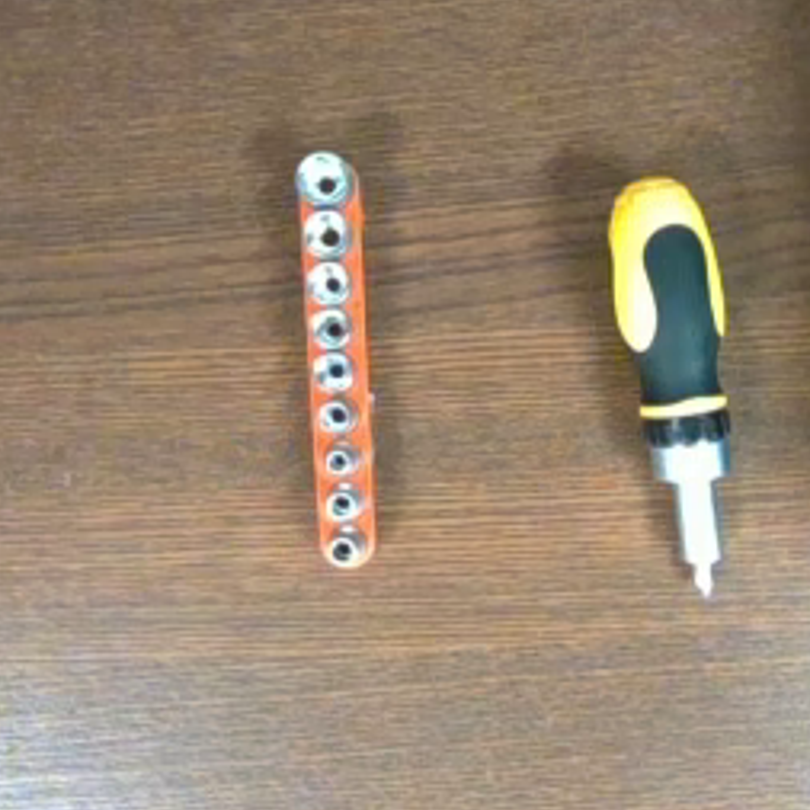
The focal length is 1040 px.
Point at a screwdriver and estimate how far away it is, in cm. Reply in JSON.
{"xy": [667, 264], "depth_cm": 28.3}
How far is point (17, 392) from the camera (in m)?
0.32
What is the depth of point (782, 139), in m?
0.31
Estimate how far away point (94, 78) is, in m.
0.33
